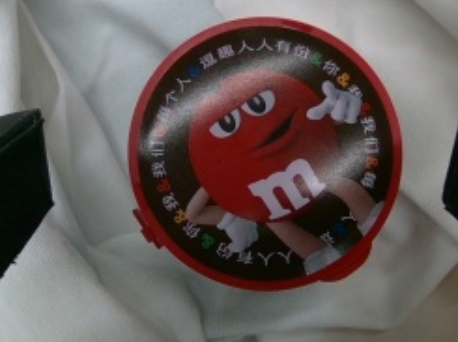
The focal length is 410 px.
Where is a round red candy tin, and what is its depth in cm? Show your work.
Location: (264, 146)
Endpoints: (129, 153), (400, 153)
Span in pixels = 400 - 129 = 271 px
Actual span ≈ 6.3 cm
Distance = focal length * actual span / span in pixels = 410 * 6.3 / 271 = 9.5 cm
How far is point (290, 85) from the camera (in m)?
0.094
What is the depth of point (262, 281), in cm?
9.2
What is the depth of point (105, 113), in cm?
18.1
